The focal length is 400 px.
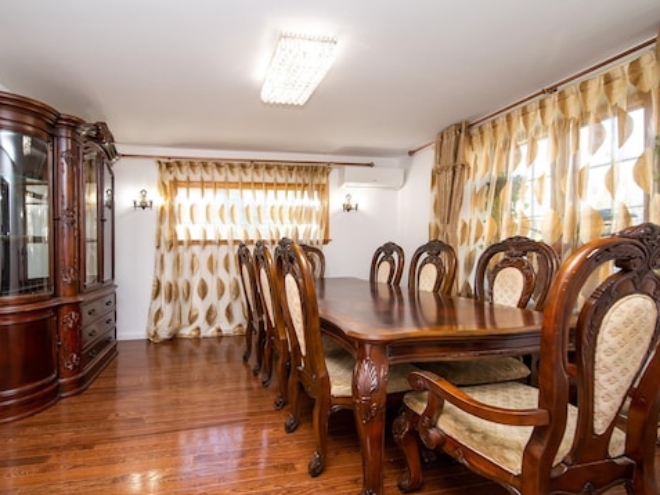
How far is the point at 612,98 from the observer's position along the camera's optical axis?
99.8 inches

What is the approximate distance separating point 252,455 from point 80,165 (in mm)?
2478

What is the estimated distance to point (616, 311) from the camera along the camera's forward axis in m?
0.98

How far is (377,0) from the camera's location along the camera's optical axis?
1.96 meters

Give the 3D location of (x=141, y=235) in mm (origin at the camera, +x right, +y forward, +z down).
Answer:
(-2188, 4765, -126)

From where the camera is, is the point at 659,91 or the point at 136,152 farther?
the point at 136,152

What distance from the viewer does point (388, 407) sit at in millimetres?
1768

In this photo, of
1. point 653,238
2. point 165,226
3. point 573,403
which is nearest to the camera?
point 653,238

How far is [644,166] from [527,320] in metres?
1.36

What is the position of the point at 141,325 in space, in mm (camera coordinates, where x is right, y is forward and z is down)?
(-2196, 4733, 928)

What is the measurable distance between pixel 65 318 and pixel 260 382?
1.47 m

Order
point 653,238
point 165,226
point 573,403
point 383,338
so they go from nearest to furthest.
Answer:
1. point 653,238
2. point 383,338
3. point 573,403
4. point 165,226

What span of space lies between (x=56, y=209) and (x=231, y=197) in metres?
2.18

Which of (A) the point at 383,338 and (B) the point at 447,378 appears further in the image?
(B) the point at 447,378

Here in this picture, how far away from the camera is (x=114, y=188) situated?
429 centimetres

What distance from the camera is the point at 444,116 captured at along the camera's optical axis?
3.76 metres

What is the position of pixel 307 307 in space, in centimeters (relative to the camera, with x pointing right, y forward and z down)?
(-9, 163, 25)

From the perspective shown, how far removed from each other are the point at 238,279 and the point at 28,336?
8.10ft

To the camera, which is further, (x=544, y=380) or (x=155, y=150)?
(x=155, y=150)

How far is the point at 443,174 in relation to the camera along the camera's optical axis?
4.17 meters

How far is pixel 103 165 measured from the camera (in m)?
3.72

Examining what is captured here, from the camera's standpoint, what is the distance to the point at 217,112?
3624 mm

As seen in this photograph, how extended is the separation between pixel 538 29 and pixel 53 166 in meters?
3.22
